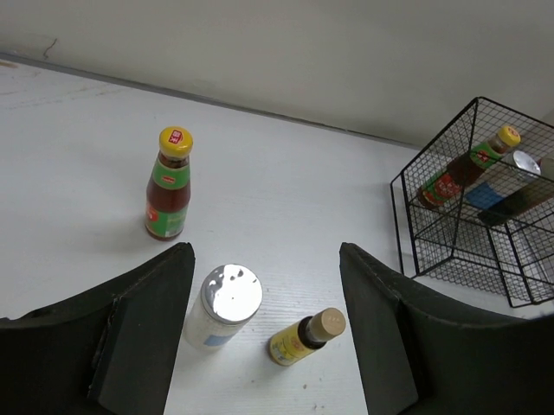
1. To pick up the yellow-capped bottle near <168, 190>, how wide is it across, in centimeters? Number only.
4
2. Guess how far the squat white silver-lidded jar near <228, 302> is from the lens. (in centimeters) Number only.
31
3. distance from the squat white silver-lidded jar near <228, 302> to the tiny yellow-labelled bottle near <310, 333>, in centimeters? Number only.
10
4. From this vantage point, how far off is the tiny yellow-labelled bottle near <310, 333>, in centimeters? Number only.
35
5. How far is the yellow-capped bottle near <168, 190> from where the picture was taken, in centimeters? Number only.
37
